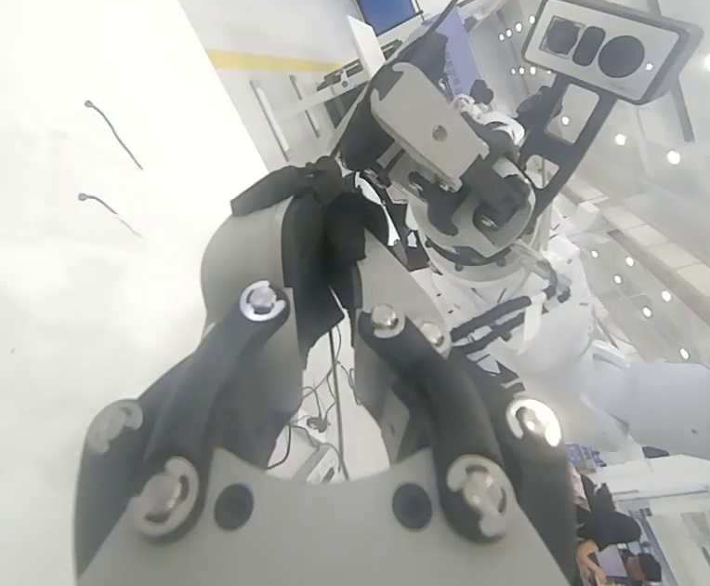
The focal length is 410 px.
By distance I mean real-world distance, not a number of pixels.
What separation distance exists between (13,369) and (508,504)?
11.96 inches

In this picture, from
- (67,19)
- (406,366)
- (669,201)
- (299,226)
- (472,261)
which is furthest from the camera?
(669,201)

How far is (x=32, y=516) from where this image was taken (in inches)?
10.24

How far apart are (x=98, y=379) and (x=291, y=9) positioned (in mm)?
3775

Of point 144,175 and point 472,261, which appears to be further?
point 144,175

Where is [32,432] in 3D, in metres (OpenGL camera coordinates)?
(-0.198, -0.081, -0.266)

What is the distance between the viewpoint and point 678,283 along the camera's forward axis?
228.49 inches

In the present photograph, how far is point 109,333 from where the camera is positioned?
0.325 meters

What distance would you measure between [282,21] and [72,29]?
3.126m

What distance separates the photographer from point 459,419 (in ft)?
0.251

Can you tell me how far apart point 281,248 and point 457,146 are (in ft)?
0.255

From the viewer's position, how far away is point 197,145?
481 millimetres

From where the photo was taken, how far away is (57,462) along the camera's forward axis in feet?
0.906

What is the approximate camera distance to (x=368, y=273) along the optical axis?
110mm

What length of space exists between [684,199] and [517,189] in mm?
7094

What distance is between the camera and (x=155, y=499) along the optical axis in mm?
62

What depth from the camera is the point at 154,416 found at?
7.5 cm

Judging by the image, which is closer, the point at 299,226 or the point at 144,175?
the point at 299,226

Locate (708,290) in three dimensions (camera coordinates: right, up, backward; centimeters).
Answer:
(445.3, 11.9, -558.4)

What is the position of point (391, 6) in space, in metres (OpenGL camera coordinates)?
(0.517, 4.007, -5.126)

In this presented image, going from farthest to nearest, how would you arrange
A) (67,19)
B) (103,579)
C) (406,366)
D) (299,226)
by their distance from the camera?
(67,19)
(299,226)
(406,366)
(103,579)

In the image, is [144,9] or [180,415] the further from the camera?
[144,9]

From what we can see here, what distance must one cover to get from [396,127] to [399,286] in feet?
0.199
